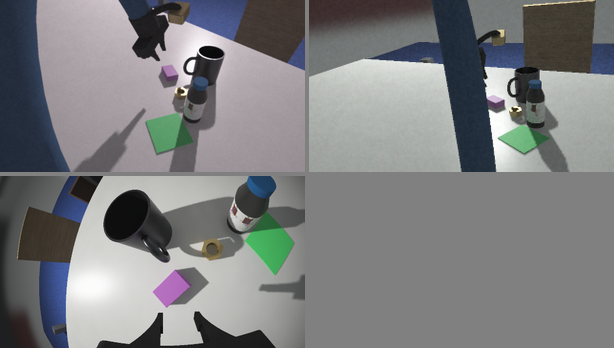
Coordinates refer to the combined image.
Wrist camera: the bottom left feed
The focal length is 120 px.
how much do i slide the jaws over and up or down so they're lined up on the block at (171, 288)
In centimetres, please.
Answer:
Go 0.3 centimetres left and 0.0 centimetres up.
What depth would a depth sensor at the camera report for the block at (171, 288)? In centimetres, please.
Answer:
Around 19.3 centimetres.
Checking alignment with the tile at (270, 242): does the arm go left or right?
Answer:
Hmm, right.
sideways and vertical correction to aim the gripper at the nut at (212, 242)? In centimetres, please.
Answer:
6.2 centimetres right and 7.4 centimetres up.
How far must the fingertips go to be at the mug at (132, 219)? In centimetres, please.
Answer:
Approximately 17.7 centimetres.
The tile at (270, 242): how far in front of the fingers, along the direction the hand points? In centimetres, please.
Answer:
Approximately 5.4 centimetres.
